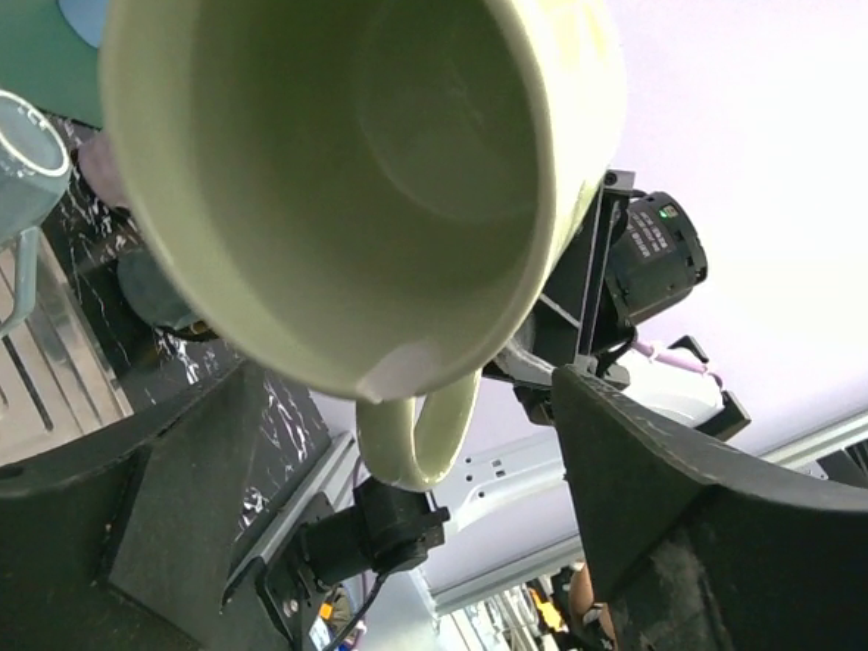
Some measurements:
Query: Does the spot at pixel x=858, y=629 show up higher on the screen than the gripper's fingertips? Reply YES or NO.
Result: NO
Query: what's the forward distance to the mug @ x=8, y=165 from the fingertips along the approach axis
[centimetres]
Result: Approx. 13.6 cm
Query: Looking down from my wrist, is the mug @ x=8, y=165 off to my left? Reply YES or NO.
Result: YES
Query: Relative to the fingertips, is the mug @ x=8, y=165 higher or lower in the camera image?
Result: Higher
